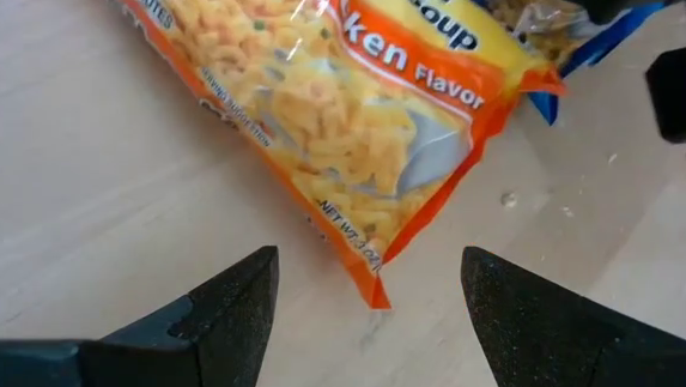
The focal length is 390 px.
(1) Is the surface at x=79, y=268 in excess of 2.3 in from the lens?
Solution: Yep.
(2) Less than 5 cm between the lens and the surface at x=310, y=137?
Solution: Nope.
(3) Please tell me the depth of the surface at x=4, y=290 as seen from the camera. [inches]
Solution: 4.1
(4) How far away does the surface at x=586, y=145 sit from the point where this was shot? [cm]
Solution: 20.6
